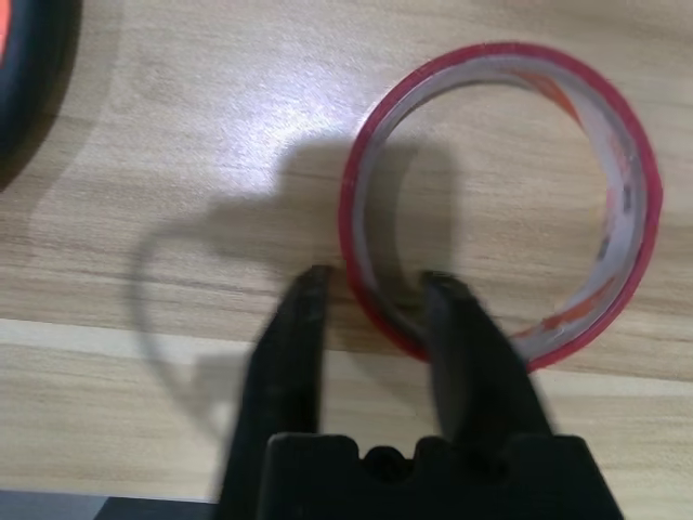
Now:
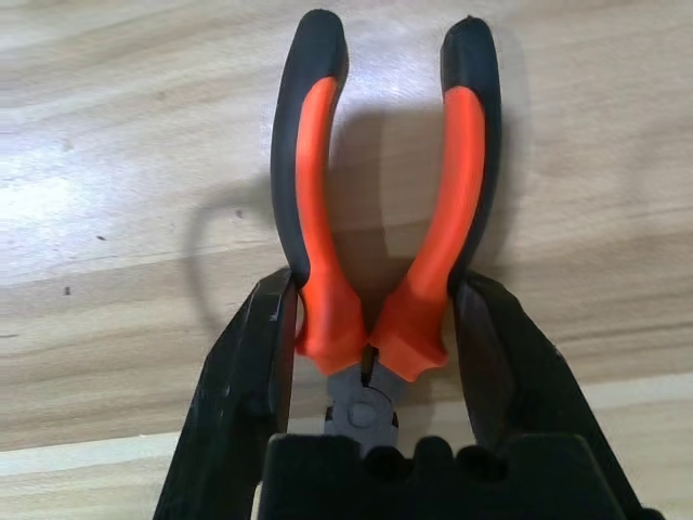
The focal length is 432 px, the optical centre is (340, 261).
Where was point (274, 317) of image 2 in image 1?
on the gripper
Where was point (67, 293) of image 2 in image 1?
out of view
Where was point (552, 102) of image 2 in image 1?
[149, 40]
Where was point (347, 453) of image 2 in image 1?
on the gripper
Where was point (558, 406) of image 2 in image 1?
on the gripper
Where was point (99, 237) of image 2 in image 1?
out of view
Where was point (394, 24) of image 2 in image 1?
out of view
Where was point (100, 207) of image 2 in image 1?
out of view
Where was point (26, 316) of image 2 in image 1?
out of view
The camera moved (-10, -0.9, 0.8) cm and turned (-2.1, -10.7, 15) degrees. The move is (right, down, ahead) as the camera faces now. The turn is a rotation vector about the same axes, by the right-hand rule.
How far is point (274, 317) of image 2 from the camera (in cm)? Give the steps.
In image 1: it moves with the camera, so can't triangulate
Depth ≈ 9.9 cm
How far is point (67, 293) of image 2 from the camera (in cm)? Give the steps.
In image 1: out of view, so can't triangulate
Depth ≈ 13.7 cm
